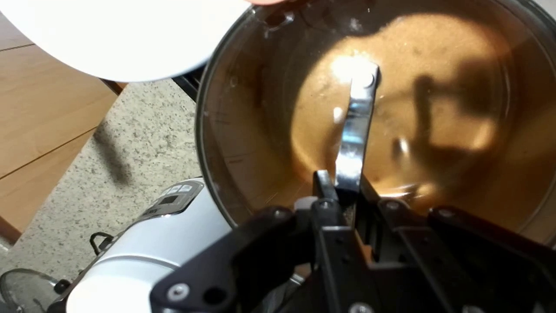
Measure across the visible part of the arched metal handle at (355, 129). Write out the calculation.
True span ≈ 1.2 cm
Endpoints: (342, 127), (368, 131)
Span in pixels = √((368 − 342)² + (131 − 127)²) = 26 px
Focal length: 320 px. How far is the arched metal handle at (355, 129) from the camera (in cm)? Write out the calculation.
Depth = focal length × true span / span in pixels = 320 × 1.2 / 26 = 14.8 cm
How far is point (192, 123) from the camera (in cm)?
50.8
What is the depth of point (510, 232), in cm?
10.9
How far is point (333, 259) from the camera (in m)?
0.09
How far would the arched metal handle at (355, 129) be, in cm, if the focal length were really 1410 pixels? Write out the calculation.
Depth = focal length × true span / span in pixels = 1410 × 1.2 / 26 = 65.1 cm
